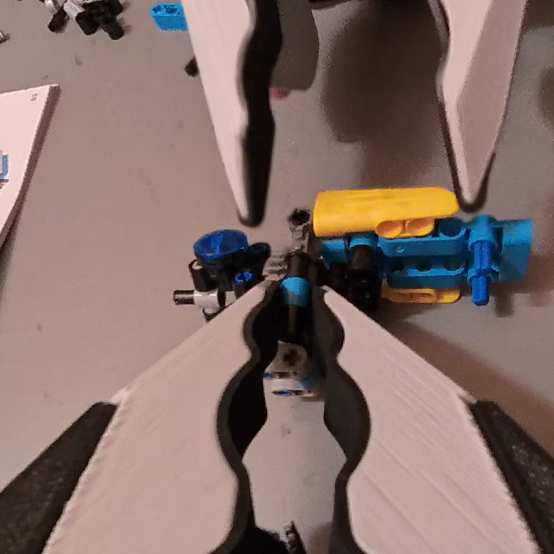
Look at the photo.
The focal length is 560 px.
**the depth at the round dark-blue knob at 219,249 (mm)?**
160

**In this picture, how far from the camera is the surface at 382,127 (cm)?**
21.6

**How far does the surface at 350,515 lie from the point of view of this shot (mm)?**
71

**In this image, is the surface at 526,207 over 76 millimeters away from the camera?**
Yes

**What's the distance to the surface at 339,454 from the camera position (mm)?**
161

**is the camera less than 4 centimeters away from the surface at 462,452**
No

